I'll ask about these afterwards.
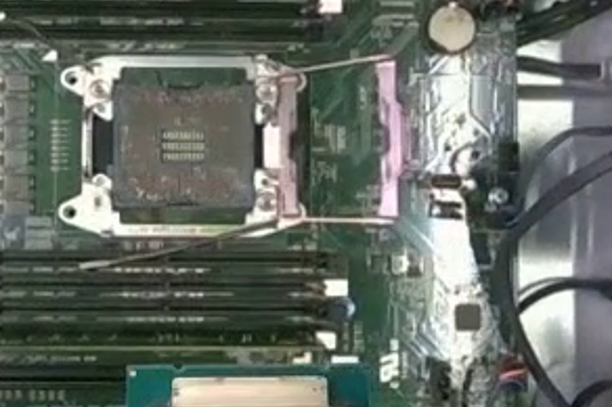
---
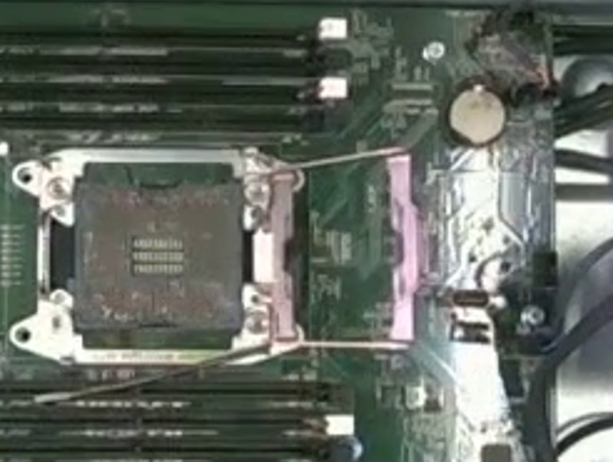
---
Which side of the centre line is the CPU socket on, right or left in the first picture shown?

left

